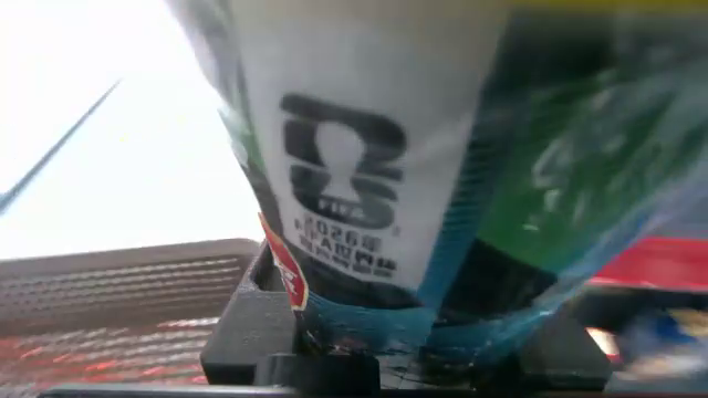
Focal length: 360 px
distance camera to point x=232, y=274	332 millimeters.
point x=190, y=348 camera range	333 millimeters.
line length point x=232, y=274 to point x=190, y=348	80 millimeters.
sensor-to-point x=127, y=360 distance	328 millimeters.
point x=184, y=351 distance from lens	332 millimeters.
3D distance between point x=127, y=360 and point x=184, y=351	51 millimeters.
